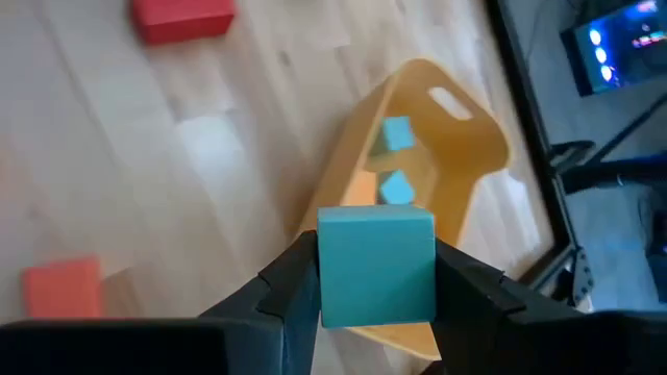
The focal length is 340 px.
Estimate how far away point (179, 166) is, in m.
0.233
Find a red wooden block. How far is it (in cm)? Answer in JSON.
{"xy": [60, 284], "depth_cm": 18.8}
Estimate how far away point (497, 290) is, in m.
0.067
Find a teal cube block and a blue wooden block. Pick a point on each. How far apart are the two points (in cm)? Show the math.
Teal cube block: at (394, 140), depth ~ 29.1 cm
Blue wooden block: at (376, 239), depth ~ 8.5 cm
Offset across the image ~ 6.7 cm
Depth offset = 29.1 - 8.5 = 20.6 cm
Straight-line distance = sqrt(offset across the image**2 + depth offset**2) = sqrt(6.7**2 + 20.6**2) = 21.7 cm
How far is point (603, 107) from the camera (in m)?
2.493
